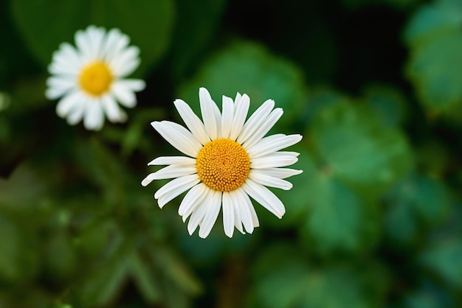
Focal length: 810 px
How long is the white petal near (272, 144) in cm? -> Approx. 1.5 centimeters
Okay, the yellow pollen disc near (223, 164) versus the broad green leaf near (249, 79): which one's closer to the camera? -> The yellow pollen disc
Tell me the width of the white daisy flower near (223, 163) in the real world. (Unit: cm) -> Approx. 4.2 centimeters
